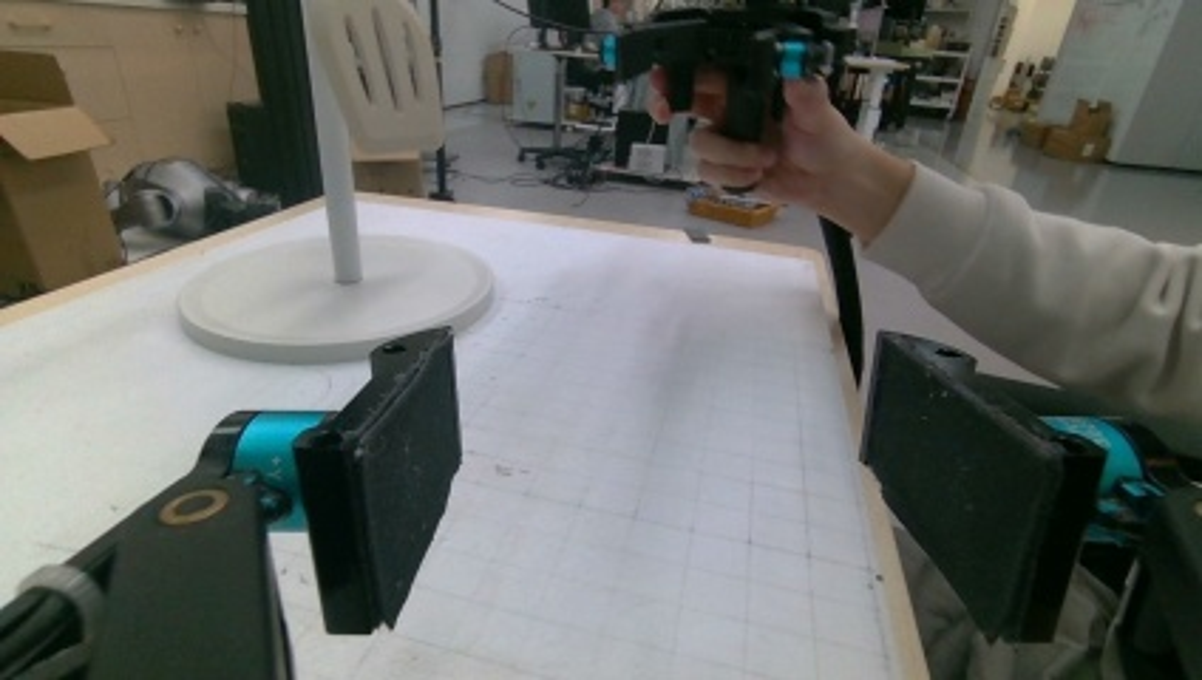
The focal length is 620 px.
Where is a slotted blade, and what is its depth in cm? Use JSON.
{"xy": [369, 32], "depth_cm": 35.7}
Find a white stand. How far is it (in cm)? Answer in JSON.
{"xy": [265, 307], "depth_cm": 39.5}
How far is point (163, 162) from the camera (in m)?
2.218
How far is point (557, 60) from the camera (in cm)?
423.5
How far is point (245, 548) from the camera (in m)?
0.053
